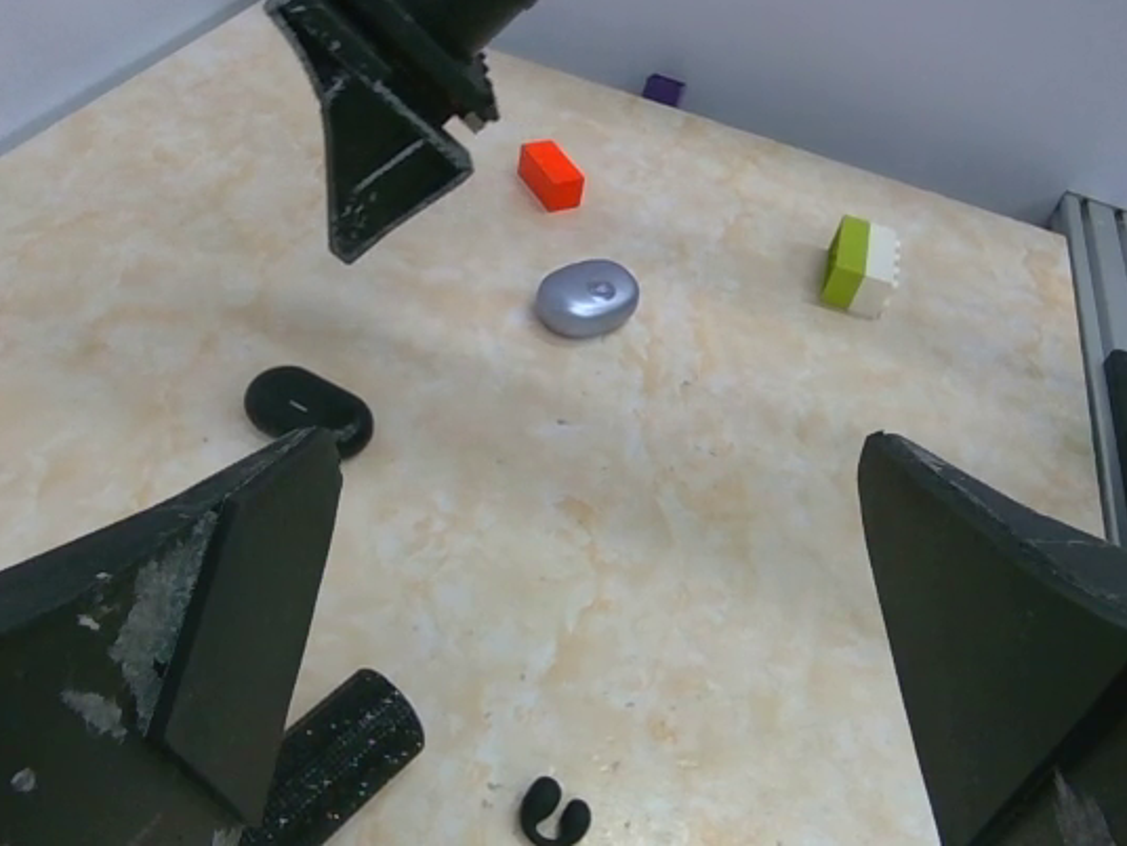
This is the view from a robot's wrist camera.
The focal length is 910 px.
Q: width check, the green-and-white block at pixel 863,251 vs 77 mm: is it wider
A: No.
